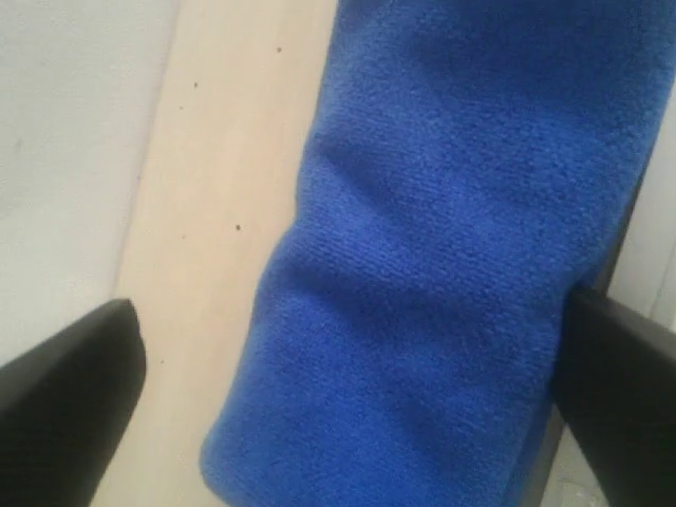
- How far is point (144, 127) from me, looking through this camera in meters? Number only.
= 0.220
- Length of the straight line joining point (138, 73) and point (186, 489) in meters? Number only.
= 0.165
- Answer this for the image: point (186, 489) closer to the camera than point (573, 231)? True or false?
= false
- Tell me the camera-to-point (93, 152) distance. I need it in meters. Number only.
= 0.207
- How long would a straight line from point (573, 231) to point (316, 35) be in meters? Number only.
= 0.122
